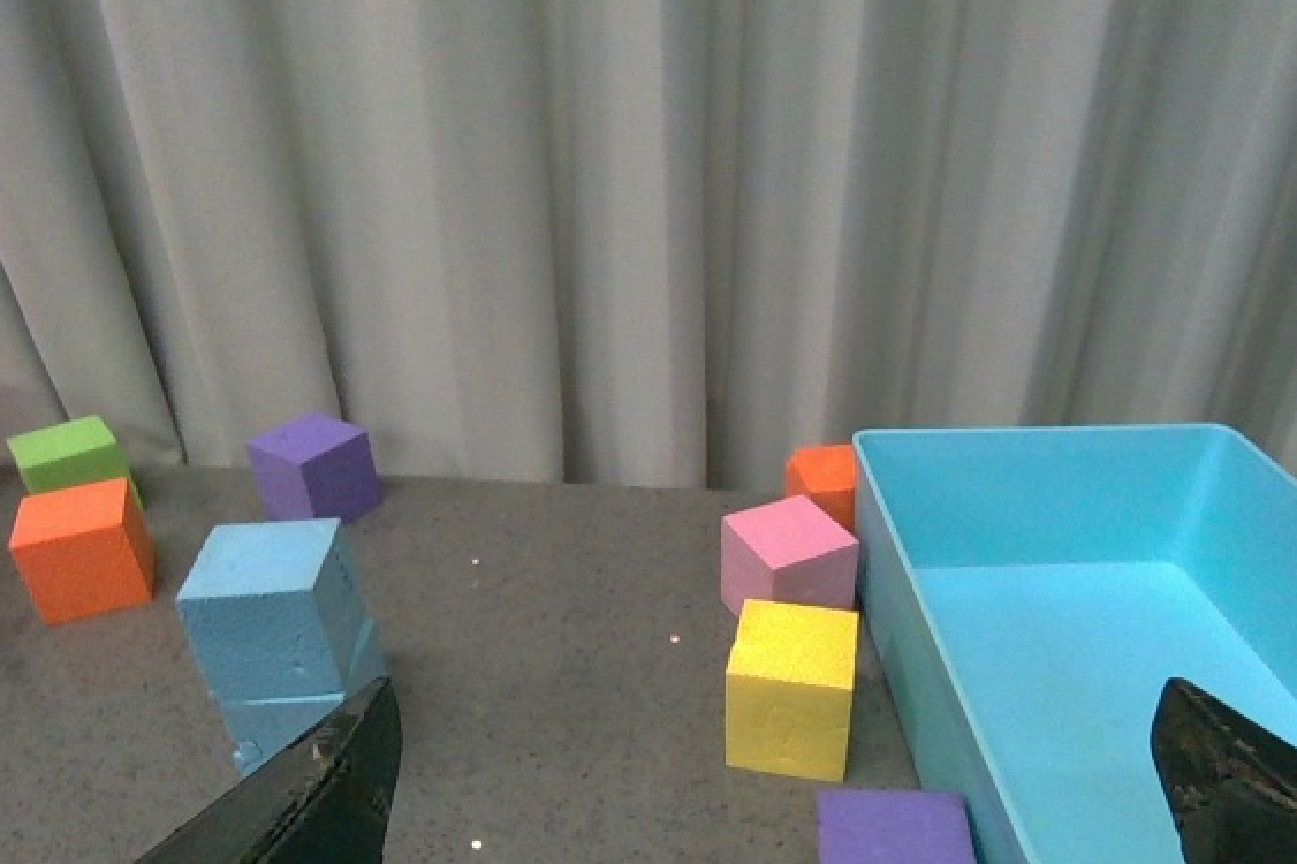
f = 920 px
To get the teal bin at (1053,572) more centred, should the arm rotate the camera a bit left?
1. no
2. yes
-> 1
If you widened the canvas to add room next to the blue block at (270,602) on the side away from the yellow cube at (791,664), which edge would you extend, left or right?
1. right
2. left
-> 2
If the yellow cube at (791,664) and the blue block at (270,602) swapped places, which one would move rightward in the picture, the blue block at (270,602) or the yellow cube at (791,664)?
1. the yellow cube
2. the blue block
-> 2
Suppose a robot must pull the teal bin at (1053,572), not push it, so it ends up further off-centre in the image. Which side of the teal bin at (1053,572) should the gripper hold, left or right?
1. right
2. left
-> 1
